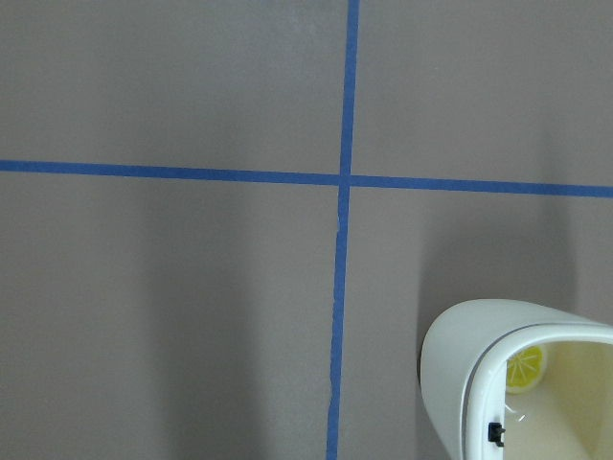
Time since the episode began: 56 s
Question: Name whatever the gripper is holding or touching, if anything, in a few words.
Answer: Nothing that can be seen

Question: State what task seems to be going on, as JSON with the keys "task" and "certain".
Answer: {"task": "unclear; possibly handling a container or the item inside it", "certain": false}

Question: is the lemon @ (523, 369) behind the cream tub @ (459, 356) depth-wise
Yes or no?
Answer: Yes

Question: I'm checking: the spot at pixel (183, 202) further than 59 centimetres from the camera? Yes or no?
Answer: No

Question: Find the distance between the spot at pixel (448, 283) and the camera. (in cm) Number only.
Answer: 39.9

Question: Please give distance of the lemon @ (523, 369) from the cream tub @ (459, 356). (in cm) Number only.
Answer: 12.8

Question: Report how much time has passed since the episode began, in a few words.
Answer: 56 s

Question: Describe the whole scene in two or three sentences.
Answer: A grey surface is divided by two blue lines that cross each other. At the lower right, partly cut off by the photo's edge, is a rounded white or cream container with a small black mark on its rim. A small yellow item can be seen inside it.

